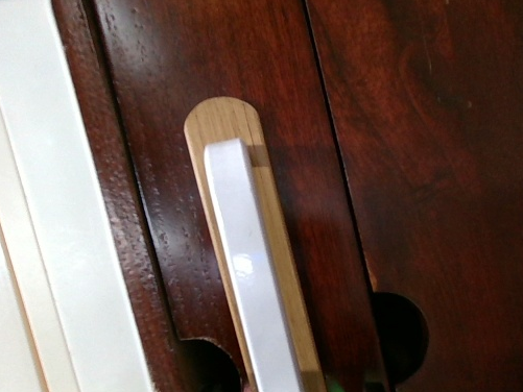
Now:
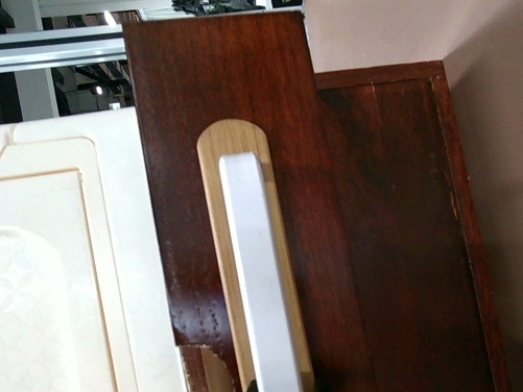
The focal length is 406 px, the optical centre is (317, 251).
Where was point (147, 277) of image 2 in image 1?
[91, 264]
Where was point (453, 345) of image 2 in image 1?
out of view
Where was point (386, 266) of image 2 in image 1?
[460, 231]
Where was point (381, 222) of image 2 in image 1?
[451, 162]
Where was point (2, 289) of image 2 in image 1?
out of view
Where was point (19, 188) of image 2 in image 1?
out of view
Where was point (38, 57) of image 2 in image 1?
out of view
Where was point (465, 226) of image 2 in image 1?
out of view
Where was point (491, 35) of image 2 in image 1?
out of view
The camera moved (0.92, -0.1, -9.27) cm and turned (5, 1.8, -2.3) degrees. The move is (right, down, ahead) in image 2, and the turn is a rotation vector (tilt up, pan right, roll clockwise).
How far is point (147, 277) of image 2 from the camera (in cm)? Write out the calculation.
Same point in image 1: (91, 264)
Lens distortion: small
Without the rotation = (91, 264) rotated by (-5, -1.8, 2.3) degrees = (72, 291)
Disparity in x = 72 - 147 = -75 px
Pixels from centre = 72 - 317 = -245 px
Depth = (focal length × move right - pixels from centre × move ahead) / disparity = (406 × 0.92 - (-245) × (-9.27)) / (-75) = (373.52 - 2271.15) / (-75) = -1897.63 / (-75) = 25.3 cm
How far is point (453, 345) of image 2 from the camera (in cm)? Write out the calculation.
Same point in image 1: out of view, so can't triangulate
Depth ≈ 26.8 cm
